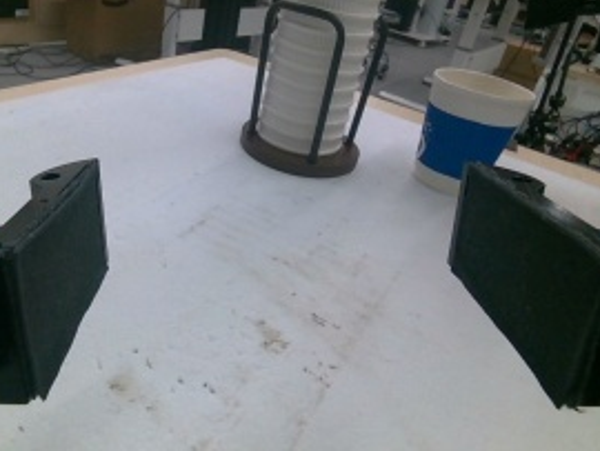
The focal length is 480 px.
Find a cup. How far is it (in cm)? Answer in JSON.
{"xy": [478, 105], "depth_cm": 36.6}
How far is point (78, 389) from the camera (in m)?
0.198
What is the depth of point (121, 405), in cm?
19.5
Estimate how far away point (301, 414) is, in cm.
20.3
